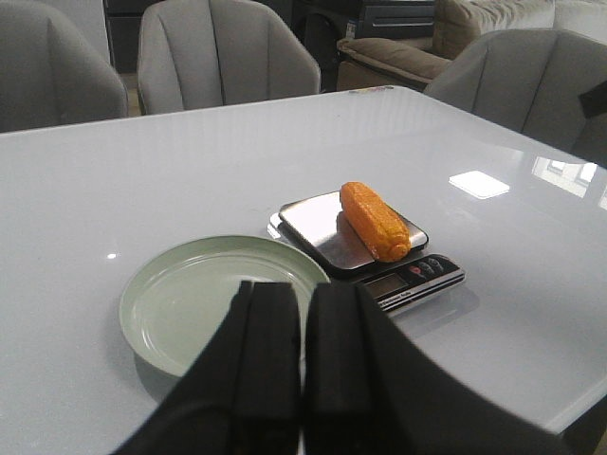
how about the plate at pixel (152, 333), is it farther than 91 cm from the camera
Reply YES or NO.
NO

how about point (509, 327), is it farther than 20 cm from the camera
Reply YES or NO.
YES

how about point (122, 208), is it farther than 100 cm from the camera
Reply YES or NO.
NO

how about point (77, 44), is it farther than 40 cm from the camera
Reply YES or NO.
YES

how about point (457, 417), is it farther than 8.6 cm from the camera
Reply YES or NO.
NO

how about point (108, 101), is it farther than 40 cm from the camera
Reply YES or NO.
YES

